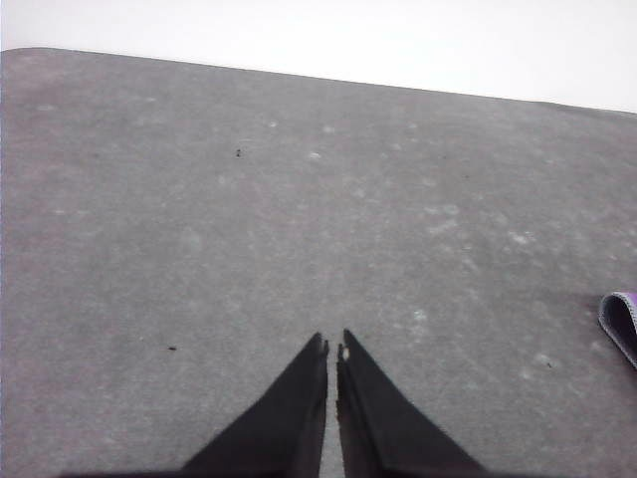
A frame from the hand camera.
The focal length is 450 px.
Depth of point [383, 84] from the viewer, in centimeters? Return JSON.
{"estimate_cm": 70.3}

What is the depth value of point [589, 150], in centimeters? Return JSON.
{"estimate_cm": 58.4}

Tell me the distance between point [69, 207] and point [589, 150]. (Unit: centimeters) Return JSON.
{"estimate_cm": 58.9}

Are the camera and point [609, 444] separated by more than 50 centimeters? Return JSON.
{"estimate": false}

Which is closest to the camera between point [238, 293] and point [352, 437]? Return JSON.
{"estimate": "point [352, 437]"}

